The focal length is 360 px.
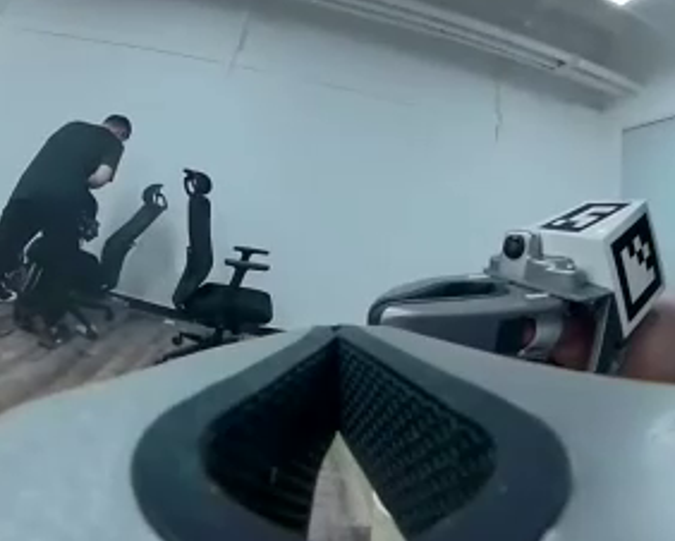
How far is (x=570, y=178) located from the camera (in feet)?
10.60

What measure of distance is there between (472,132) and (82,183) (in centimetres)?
304.4

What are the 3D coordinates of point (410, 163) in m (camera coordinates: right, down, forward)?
(0.626, -0.877, 2.947)

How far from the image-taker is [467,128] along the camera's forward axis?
2.98 m

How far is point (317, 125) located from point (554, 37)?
2.50 meters

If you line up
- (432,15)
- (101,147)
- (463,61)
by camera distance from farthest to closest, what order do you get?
(463,61) > (432,15) > (101,147)

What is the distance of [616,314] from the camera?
0.692 ft

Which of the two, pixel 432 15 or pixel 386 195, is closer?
pixel 432 15

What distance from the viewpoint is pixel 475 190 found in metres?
3.08

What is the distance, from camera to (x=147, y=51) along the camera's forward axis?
244.1 cm

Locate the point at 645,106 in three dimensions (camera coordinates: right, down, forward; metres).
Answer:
(3.064, -1.371, 2.703)

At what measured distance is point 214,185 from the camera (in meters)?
2.73

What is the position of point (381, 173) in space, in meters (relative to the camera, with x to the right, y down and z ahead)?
(0.372, -0.786, 2.919)

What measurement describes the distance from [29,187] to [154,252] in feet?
4.08

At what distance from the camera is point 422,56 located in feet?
9.24

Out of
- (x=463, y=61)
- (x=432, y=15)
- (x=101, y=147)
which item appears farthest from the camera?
(x=463, y=61)

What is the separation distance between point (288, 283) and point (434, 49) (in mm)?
2451

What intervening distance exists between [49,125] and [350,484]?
130.27 inches

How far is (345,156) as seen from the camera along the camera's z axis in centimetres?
284.9

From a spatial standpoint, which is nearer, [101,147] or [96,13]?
[101,147]

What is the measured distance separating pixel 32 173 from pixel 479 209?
129.79 inches

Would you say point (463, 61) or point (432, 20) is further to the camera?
point (463, 61)

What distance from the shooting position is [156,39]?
95.82 inches
